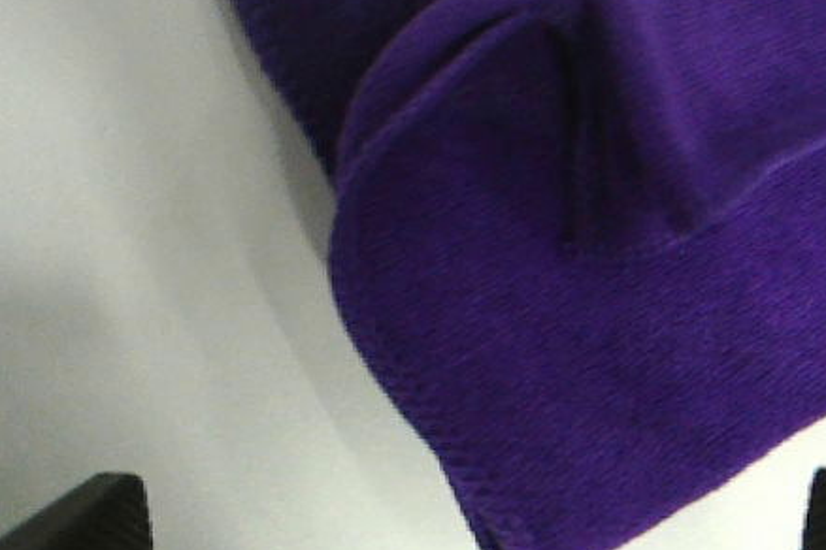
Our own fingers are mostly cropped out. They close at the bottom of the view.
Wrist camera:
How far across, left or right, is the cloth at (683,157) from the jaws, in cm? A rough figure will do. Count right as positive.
+4
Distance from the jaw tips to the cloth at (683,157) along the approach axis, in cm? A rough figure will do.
5
